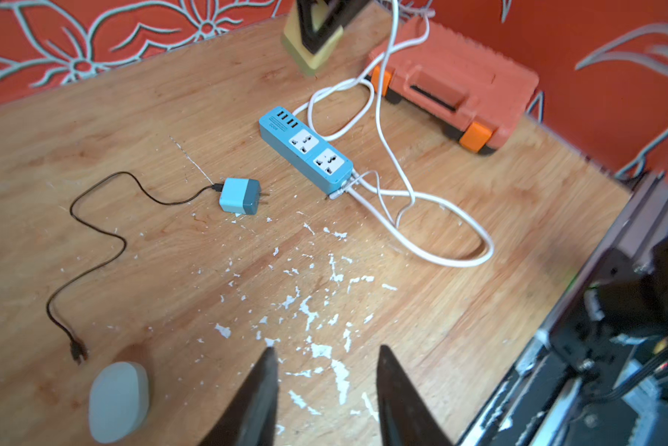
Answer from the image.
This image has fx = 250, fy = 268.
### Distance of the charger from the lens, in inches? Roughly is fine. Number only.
13

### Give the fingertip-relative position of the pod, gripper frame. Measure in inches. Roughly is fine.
7 left, 6 down, 3 forward

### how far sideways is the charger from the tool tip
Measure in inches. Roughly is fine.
4 left

